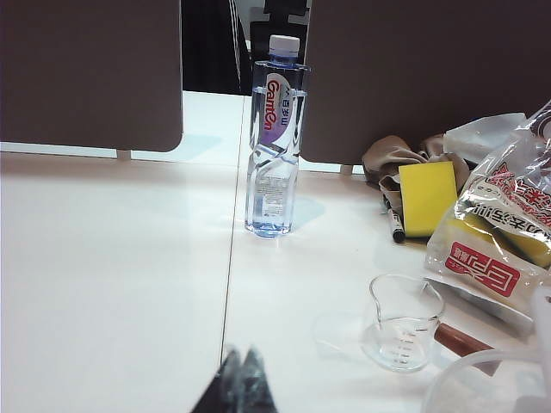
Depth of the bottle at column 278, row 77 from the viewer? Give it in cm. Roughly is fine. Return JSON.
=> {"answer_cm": 41}
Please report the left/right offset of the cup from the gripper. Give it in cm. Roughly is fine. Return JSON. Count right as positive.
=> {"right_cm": 10}
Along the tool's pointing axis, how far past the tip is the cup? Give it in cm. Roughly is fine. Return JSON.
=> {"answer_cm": 16}
